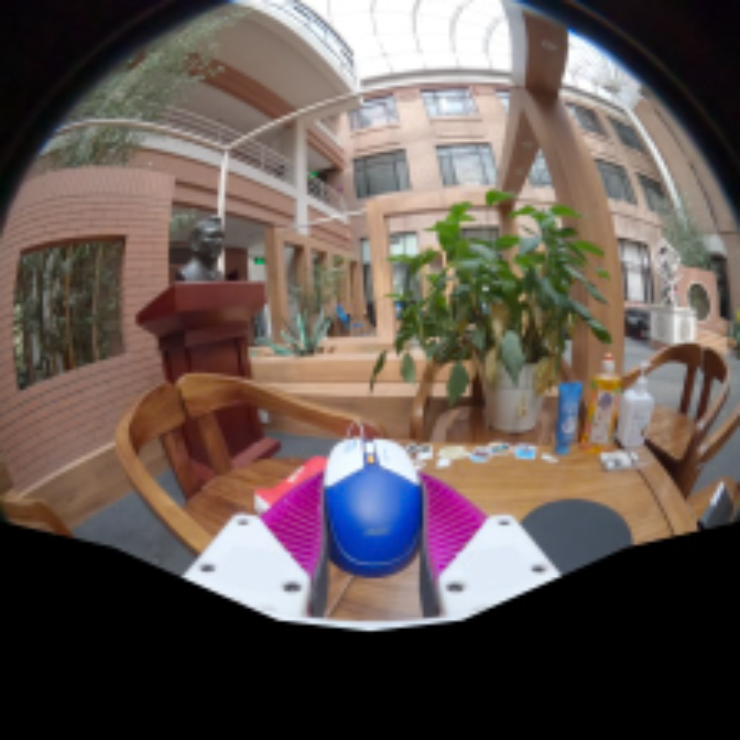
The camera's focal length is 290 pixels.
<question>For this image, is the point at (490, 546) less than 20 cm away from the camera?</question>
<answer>Yes.</answer>
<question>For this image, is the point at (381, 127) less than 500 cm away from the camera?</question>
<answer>No.</answer>
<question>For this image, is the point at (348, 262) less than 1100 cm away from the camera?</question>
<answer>Yes.</answer>
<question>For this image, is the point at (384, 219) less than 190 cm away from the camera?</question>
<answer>No.</answer>
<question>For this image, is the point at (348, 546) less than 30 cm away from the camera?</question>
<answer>Yes.</answer>
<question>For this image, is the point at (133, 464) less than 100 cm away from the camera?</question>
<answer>Yes.</answer>
